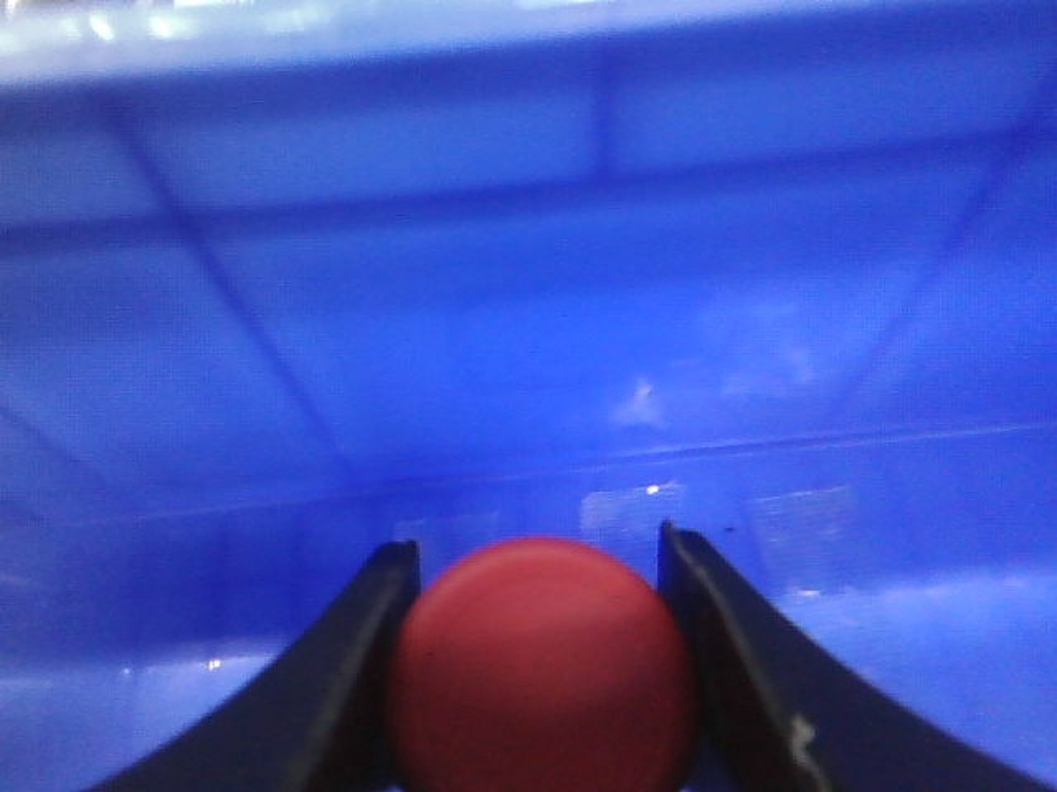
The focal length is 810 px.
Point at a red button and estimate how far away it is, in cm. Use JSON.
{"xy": [540, 677], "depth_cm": 9.6}
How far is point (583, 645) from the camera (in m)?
0.098
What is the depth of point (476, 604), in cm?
10.0
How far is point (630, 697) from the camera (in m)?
0.094
